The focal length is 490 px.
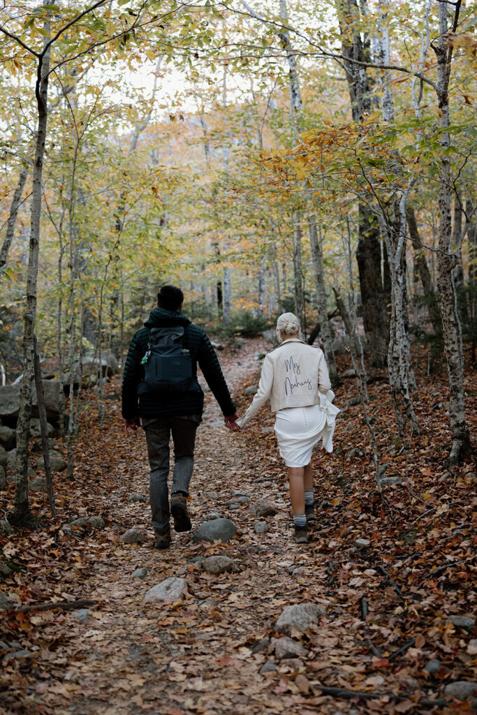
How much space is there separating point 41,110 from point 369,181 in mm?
3587

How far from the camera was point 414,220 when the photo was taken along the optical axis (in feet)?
42.7

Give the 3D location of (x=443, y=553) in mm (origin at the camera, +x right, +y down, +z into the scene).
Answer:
(1482, 1419, 3531)

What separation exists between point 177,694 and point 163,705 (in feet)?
0.40

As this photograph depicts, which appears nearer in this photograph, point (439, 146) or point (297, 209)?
point (439, 146)

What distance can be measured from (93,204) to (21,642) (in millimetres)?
9823

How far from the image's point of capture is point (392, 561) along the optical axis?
377cm

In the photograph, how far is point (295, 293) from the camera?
11758 mm

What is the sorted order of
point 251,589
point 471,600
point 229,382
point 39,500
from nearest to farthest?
point 471,600 → point 251,589 → point 39,500 → point 229,382

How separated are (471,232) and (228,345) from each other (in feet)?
37.3

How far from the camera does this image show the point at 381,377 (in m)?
10.2

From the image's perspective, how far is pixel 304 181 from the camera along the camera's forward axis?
8445 mm

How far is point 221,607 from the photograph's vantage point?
355cm

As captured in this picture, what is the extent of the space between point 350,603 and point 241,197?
400 inches

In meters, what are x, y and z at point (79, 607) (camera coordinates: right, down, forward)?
(-1.16, 1.82, 3.55)

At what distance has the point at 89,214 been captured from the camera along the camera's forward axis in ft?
35.9

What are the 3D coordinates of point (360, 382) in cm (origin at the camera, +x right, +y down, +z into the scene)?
(130, 27, 522)

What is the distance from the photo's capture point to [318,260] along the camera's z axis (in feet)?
34.6

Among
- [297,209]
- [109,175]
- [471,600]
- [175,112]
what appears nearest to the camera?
[471,600]

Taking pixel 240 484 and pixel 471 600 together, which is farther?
pixel 240 484

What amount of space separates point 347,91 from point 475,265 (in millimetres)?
6757

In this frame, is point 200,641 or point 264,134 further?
point 264,134

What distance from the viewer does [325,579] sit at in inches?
152
